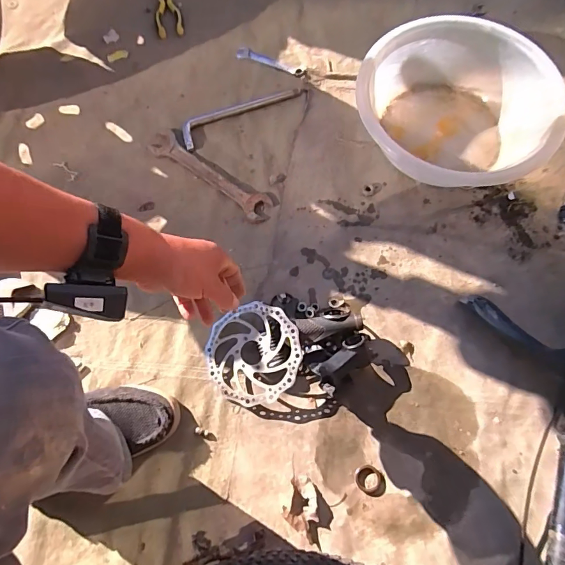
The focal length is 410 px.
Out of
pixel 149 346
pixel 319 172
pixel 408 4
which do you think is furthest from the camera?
pixel 408 4

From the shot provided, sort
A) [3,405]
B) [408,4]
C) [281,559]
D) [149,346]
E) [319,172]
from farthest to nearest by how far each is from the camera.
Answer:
1. [408,4]
2. [319,172]
3. [149,346]
4. [281,559]
5. [3,405]

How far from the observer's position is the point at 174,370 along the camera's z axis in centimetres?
65.0

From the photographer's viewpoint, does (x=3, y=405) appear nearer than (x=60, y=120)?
Yes

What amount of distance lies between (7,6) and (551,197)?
1177 mm

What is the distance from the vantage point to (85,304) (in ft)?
1.215

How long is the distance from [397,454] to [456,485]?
0.088 metres

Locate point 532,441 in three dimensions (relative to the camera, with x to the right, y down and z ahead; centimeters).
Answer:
(36.8, 23.3, 62.3)

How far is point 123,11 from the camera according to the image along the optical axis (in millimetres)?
860

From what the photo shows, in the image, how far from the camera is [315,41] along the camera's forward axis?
0.889 m

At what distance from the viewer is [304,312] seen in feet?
2.209

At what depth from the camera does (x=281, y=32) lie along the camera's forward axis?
862 mm

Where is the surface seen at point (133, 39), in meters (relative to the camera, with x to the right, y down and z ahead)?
(-0.314, -0.513, 0.857)

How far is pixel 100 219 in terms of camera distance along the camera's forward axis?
36.9 centimetres

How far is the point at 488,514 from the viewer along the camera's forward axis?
0.586 m

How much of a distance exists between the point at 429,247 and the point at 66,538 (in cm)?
71.2

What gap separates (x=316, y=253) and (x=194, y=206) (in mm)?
238

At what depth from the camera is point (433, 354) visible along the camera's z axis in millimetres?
660

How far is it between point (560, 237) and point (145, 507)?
2.582 feet

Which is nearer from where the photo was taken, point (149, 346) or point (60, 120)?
point (149, 346)

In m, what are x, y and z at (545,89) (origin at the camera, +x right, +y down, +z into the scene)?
(0.449, -0.331, 0.709)

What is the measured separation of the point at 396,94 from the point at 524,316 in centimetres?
47.0
